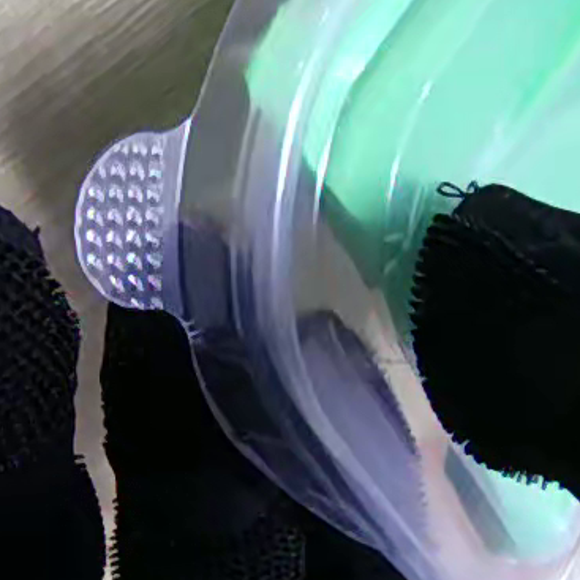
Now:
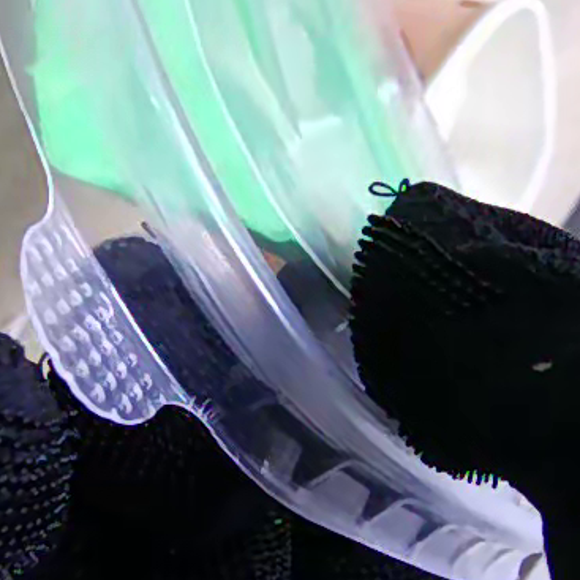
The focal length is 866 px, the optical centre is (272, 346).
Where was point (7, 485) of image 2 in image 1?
on the gripper
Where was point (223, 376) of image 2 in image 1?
moved
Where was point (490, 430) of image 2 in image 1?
on the gripper
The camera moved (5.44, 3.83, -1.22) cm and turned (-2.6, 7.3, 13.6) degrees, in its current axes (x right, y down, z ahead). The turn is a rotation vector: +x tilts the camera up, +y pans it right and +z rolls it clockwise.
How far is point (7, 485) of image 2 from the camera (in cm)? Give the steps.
Match in image 1: it moves with the camera, so can't triangulate
Depth by eye ≈ 7.4 cm
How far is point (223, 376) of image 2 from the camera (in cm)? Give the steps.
Match in image 1: it moved, so can't triangulate
Depth by eye ≈ 9.9 cm
